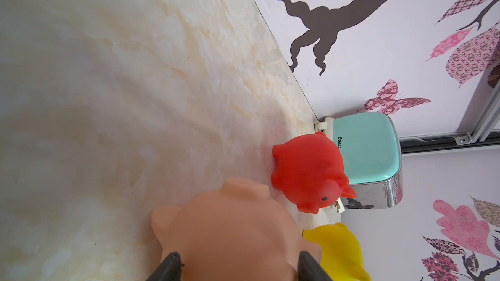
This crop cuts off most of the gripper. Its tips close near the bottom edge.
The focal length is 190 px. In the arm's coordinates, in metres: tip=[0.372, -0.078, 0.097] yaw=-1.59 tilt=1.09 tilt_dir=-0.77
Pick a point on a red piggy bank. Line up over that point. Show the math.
Red piggy bank: at (308, 172)
Going straight down, the gripper lands at: (152, 244)
Offset right in the image ≈ 0.190 m
Offset up in the image ≈ 0.073 m
Image right, in the arm's axes = (cos(yaw), sin(yaw)) = (cos(-1.59), sin(-1.59)) = (-0.019, -1.000)
Image up, in the arm's axes = (-sin(yaw), cos(yaw)) = (1.000, -0.019)
Move = offset right × image right + offset up × image up = 0.190 × (-0.019, -1.000) + 0.073 × (1.000, -0.019) = (0.069, -0.191) m
Goal = tip + move = (0.372, -0.078) + (0.069, -0.191) = (0.441, -0.269) m
Distance to move = √(0.069² + (-0.191)²) = 0.203 m
Already lined up (within 0.02 m)? 0.203 ≥ 0.02, so no
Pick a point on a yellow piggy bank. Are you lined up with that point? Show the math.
Yellow piggy bank: at (339, 255)
Going straight down, the gripper lands at: (152, 244)
Offset right in the image ≈ 0.326 m
Offset up in the image ≈ -0.056 m
Image right, in the arm's axes = (cos(yaw), sin(yaw)) = (cos(-1.59), sin(-1.59)) = (-0.019, -1.000)
Image up, in the arm's axes = (-sin(yaw), cos(yaw)) = (1.000, -0.019)
Move = offset right × image right + offset up × image up = 0.326 × (-0.019, -1.000) + (-0.056) × (1.000, -0.019) = (-0.062, -0.325) m
Goal = tip + move = (0.372, -0.078) + (-0.062, -0.325) = (0.310, -0.403) m
Distance to move = √((-0.062)² + (-0.325)²) = 0.331 m
Lined up (within 0.02 m)? 0.331 ≥ 0.02, so no
